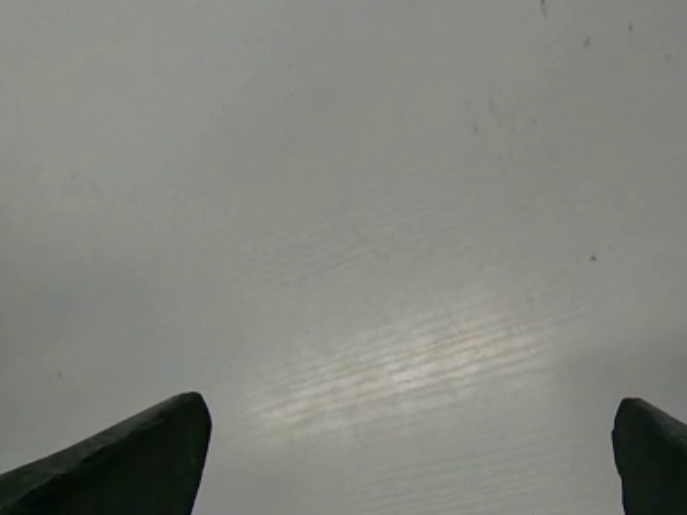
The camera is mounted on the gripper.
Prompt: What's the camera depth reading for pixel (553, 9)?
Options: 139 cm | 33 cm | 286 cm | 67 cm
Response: 33 cm

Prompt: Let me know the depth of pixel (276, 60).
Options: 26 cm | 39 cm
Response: 39 cm

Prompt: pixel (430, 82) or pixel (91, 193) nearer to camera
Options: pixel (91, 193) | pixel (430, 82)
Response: pixel (430, 82)

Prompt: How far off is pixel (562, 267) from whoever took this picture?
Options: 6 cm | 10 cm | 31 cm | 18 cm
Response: 31 cm

